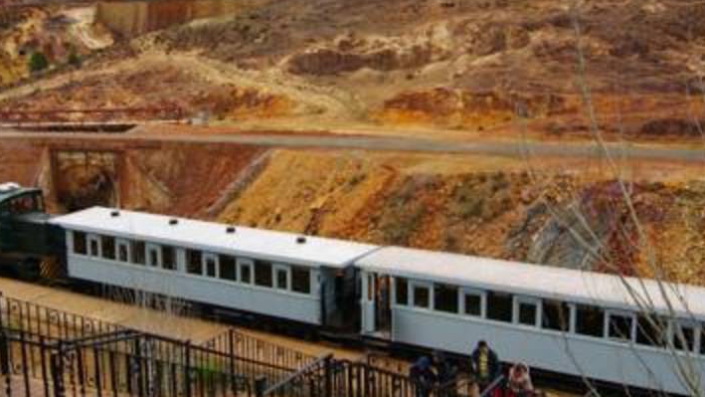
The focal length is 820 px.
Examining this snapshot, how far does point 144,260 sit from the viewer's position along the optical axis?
24.2 metres

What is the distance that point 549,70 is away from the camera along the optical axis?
42614 mm

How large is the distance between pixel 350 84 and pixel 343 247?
26875 millimetres

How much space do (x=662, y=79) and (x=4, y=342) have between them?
38186 mm

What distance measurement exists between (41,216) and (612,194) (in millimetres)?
18293

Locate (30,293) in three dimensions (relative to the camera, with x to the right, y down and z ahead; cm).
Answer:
(-1038, 304, 2560)

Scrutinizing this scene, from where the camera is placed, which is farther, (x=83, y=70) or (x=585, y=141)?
(x=83, y=70)

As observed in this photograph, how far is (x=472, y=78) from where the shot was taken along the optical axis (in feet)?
141

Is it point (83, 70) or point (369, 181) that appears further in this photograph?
point (83, 70)

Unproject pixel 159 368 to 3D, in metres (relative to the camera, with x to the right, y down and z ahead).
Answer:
(-1.91, 1.69, 7.97)

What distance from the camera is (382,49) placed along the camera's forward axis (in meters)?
50.1

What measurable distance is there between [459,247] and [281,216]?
279 inches

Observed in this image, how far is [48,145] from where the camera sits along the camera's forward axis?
37.5m

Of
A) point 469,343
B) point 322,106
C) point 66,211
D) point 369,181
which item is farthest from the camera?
point 322,106

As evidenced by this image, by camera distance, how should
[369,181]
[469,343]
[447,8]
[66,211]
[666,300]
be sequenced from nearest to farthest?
[666,300] → [469,343] → [369,181] → [66,211] → [447,8]

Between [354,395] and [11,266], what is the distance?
19.7m

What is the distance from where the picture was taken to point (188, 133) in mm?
38131

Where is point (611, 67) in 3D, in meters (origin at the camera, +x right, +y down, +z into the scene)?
(12.79, -6.52, 42.07)

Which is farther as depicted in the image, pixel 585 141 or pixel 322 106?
pixel 322 106

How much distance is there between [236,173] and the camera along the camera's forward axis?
3308cm

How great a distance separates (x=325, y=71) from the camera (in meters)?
49.7

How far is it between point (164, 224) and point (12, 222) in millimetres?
6066

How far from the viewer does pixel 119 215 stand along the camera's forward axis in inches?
1027
